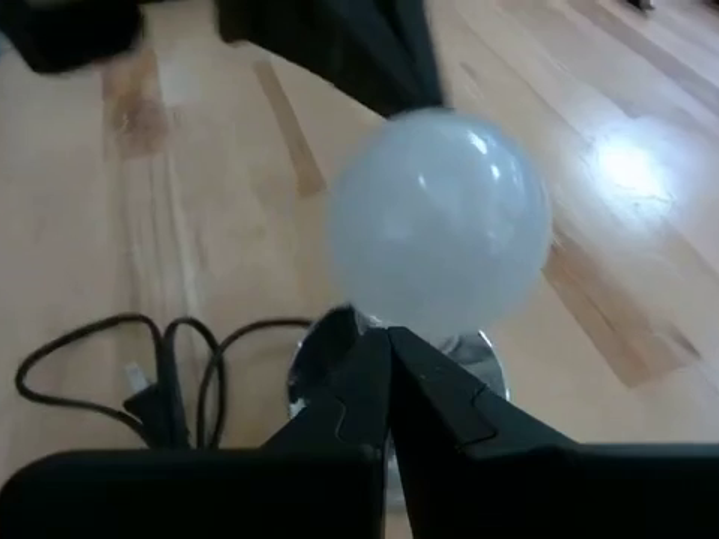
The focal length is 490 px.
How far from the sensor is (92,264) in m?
0.278

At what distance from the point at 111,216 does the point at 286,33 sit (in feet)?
0.658

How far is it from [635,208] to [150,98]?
0.354m

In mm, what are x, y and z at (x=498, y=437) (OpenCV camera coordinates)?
(17, 21, 61)

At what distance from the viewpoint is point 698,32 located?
42.8 cm

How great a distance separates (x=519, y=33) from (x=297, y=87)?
0.206 meters

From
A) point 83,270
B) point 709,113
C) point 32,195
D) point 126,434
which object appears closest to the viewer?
point 126,434

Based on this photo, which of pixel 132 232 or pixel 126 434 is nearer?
pixel 126 434

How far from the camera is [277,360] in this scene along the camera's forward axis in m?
0.240

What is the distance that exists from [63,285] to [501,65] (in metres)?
0.355

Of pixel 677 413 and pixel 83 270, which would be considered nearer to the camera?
pixel 677 413

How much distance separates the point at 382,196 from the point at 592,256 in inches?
7.99

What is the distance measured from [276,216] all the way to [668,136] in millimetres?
278

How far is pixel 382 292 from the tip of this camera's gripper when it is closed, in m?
0.018

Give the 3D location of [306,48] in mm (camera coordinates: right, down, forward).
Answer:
(-17, -70, 153)

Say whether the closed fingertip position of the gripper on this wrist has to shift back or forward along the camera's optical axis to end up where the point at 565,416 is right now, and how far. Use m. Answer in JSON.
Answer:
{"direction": "forward", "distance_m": 0.112}

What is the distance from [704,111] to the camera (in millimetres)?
357

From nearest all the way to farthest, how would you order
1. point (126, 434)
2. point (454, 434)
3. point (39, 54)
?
point (454, 434) < point (39, 54) < point (126, 434)

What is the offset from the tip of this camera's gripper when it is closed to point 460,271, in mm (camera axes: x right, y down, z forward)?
(15, -17, 11)

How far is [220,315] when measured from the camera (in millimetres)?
257

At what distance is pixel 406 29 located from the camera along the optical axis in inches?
5.41

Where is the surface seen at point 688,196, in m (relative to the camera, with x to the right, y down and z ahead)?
(0.206, -0.046, 0.304)

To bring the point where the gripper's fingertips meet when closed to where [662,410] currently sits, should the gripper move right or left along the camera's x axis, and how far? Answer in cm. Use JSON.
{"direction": "right", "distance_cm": 12.9}

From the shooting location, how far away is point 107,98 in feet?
1.234

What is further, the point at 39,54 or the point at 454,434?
the point at 39,54

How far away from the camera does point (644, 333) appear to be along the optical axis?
9.70 inches

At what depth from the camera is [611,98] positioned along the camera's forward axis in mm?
369
